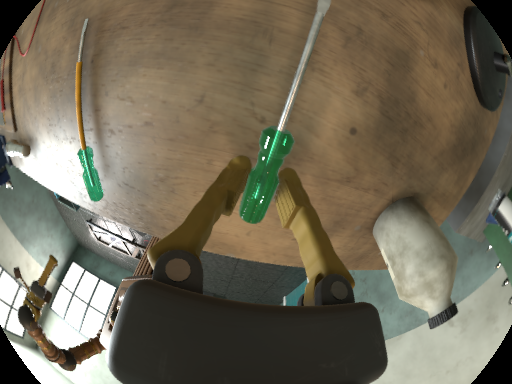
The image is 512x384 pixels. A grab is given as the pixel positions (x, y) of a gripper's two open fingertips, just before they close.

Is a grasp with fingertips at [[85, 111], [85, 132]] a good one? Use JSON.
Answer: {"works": false, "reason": "too_narrow"}

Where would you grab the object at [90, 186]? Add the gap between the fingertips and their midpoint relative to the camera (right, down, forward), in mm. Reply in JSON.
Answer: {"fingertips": [[73, 108], [100, 146]], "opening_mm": 72, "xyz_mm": [-206, -79, 127]}

